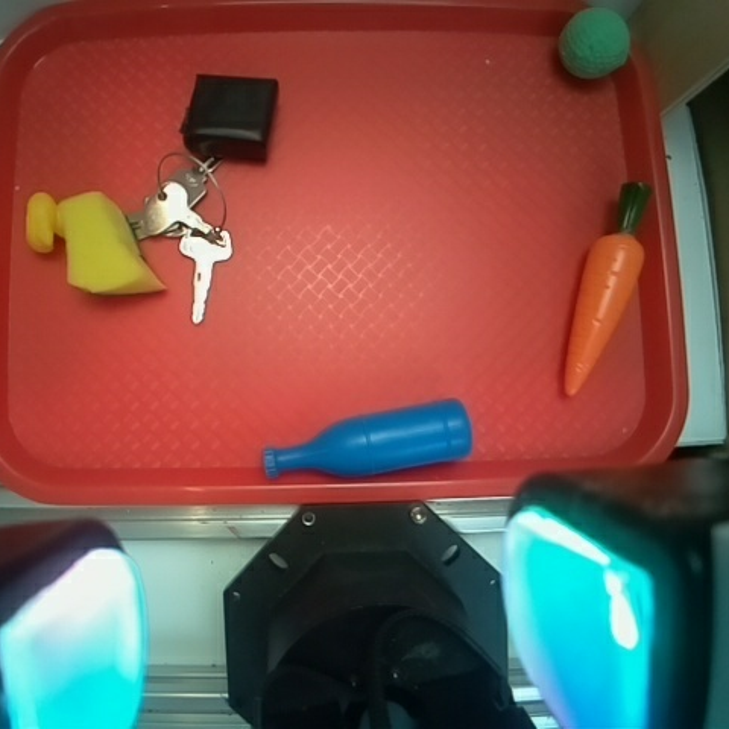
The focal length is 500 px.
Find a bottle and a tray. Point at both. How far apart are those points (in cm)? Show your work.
Bottle: at (374, 442), depth: about 27.2 cm
Tray: at (321, 480), depth: about 28.8 cm
Difference in the image plane: about 3.8 cm
Depth difference = 28.8 - 27.2 = 1.6 cm
Distance = sqrt(difference in the image plane^2 + depth difference^2) = sqrt(3.8^2 + 1.6^2) = 4.1 cm
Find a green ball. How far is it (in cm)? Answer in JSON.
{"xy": [593, 43], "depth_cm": 28.8}
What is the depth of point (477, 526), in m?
0.30
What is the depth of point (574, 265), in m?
0.31
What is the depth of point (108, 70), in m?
0.32
